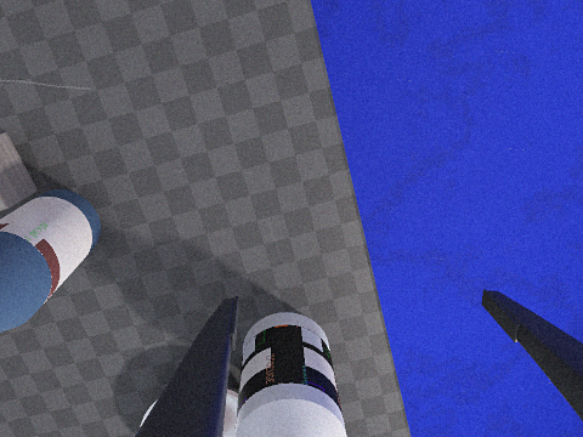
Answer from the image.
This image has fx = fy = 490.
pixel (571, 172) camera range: 125.3 cm
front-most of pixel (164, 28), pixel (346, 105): pixel (164, 28)
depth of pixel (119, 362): 31.7 cm
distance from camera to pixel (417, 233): 128.9 cm
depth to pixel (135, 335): 31.1 cm
